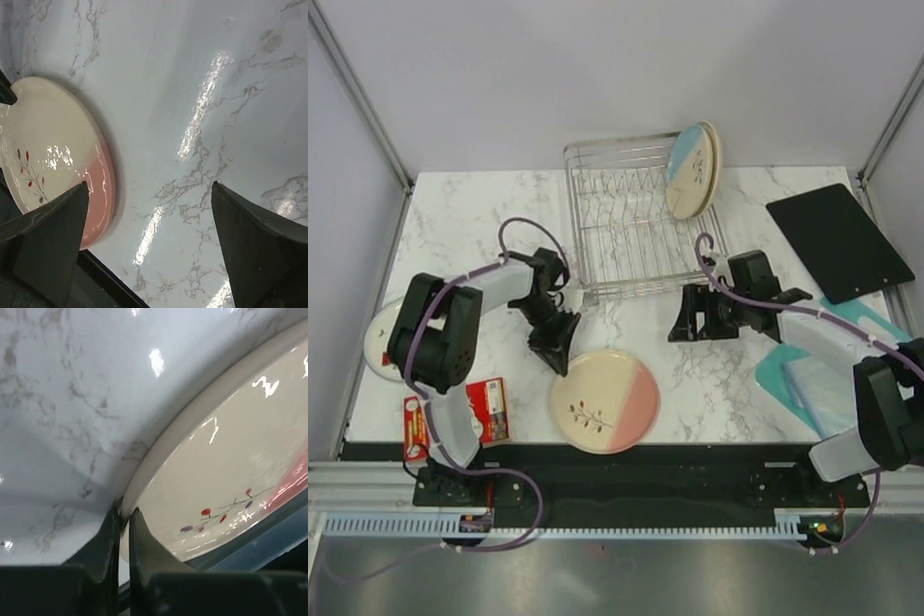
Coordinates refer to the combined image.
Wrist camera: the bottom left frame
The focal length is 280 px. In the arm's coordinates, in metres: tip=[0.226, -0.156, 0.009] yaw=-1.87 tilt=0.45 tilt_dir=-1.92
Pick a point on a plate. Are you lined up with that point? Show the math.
Plate: at (238, 472)
Spot straight below the gripper: (121, 508)
Gap right in the picture ≈ 0.079 m
Gap up in the picture ≈ -0.006 m (measured parallel to the ground, though from here the point appears above the landing spot)
Picture right, in the arm's axes = (cos(yaw), sin(yaw)) = (cos(-1.87), sin(-1.87)) = (-0.295, -0.956)
Picture up, in the arm's axes = (-sin(yaw), cos(yaw)) = (0.956, -0.295)
Move = gap right × picture right + gap up × picture up = 0.079 × (-0.295, -0.956) + (-0.006) × (0.956, -0.295) = (-0.029, -0.074) m
New position = tip + move = (0.226, -0.156) + (-0.029, -0.074) = (0.197, -0.230) m
Distance to move = √((-0.029)² + (-0.074)²) = 0.079 m
Lined up (within 0.02 m)? 0.079 ≥ 0.02, so no
